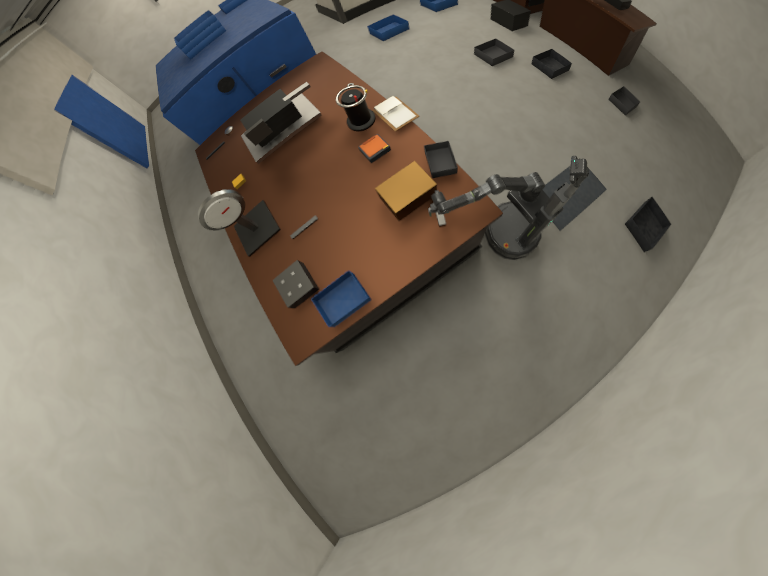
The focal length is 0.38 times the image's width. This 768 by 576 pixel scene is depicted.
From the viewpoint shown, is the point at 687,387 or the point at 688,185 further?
the point at 688,185

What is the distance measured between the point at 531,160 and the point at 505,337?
202.7 cm

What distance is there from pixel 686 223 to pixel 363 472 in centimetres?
510.4

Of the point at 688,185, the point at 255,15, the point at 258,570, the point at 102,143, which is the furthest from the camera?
the point at 102,143

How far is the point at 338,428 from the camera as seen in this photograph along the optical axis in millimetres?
2858

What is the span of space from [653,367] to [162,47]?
31.894ft

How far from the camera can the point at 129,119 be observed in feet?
11.599

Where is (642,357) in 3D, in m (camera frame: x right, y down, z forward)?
(2.544, 0.684, 2.042)

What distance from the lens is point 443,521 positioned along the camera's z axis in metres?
2.030

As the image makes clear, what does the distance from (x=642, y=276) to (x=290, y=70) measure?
16.048ft

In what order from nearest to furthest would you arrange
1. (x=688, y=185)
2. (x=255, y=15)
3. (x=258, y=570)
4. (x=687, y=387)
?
(x=687, y=387) → (x=258, y=570) → (x=255, y=15) → (x=688, y=185)

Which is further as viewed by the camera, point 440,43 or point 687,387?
point 440,43

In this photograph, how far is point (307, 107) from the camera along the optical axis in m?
2.361

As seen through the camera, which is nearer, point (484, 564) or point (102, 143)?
point (484, 564)

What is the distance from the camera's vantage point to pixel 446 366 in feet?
9.029

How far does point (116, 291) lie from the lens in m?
2.178

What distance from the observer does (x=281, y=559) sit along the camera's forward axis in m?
1.811

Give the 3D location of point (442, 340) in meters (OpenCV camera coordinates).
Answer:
(0.571, 0.512, 2.797)

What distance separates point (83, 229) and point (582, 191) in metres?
5.657

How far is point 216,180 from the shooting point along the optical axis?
2537 millimetres

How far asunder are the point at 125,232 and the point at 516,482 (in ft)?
16.712

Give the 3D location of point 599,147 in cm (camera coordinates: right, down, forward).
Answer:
(272.8, -177.9, 271.5)

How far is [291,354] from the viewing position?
2.099m
